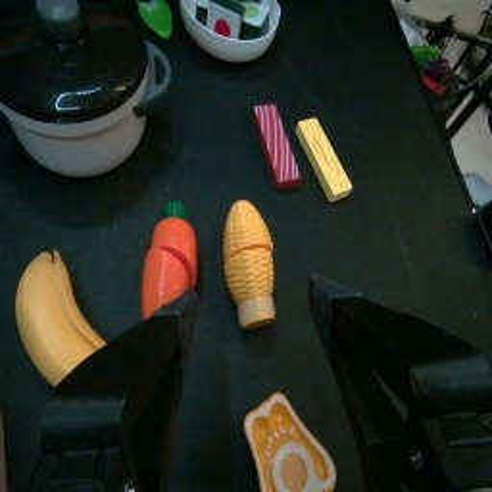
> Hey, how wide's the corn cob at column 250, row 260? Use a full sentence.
The width across the corn cob at column 250, row 260 works out to 37 mm.
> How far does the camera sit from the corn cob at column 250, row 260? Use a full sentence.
The depth at the corn cob at column 250, row 260 is 216 mm.
